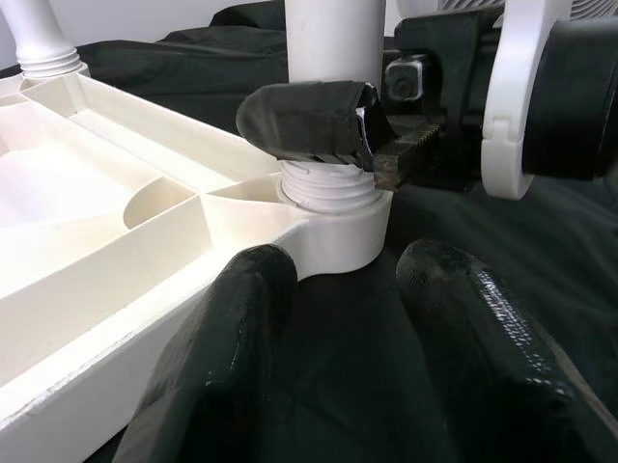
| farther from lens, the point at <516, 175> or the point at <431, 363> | the point at <516, 175> |
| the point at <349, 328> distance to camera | 16.2 cm |
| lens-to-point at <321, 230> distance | 16.4 cm |
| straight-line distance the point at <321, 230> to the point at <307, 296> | 3.3 cm |
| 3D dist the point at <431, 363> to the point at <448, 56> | 9.2 cm |
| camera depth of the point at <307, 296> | 17.6 cm |
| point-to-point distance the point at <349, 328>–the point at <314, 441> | 4.7 cm |
